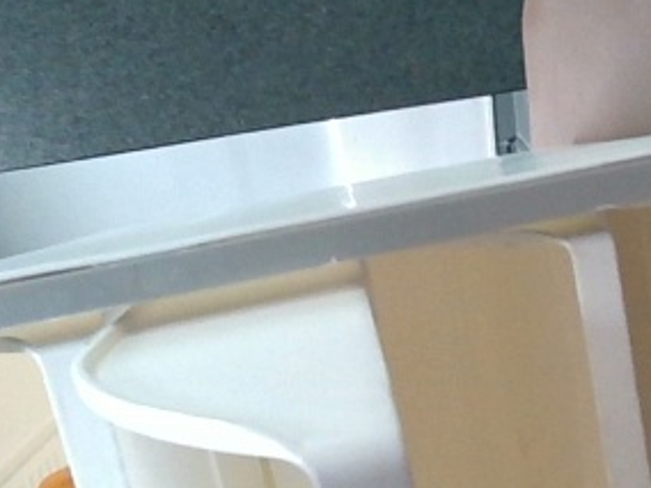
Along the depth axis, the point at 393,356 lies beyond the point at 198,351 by 8.3 cm.
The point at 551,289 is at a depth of 24.9 cm.
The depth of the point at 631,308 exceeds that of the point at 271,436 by 9.9 cm.
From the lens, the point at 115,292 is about 21.9 cm away.
